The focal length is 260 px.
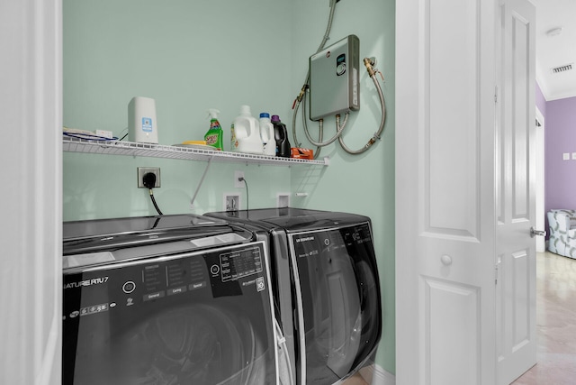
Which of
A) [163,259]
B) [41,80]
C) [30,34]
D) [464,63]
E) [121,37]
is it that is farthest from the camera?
[121,37]

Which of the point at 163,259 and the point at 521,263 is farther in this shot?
the point at 521,263

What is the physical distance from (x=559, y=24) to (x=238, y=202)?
446 centimetres

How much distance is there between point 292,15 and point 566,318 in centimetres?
374

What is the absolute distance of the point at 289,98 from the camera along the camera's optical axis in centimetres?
229

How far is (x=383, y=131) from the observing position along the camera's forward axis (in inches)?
64.4

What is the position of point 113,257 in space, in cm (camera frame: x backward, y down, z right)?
(-81, 20, -54)

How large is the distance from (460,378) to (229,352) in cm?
110

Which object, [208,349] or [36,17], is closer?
[36,17]

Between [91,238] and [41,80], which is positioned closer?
[41,80]

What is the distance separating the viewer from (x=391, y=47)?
160 centimetres

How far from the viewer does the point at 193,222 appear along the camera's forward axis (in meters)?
1.31

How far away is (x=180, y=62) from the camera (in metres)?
1.69

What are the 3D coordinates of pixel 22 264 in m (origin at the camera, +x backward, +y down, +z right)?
(-0.24, 0.07, -0.24)

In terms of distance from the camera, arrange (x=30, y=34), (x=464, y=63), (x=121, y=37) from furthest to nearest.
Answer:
(x=121, y=37)
(x=464, y=63)
(x=30, y=34)

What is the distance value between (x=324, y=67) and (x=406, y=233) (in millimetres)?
1299

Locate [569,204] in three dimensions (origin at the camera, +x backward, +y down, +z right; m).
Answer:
(-5.08, 0.23, 5.50)

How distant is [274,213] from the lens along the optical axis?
180cm

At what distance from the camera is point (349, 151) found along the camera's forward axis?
5.94 ft

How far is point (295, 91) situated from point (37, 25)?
6.91 ft

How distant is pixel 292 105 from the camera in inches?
87.5

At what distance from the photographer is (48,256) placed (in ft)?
1.24

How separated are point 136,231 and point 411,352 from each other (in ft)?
4.77
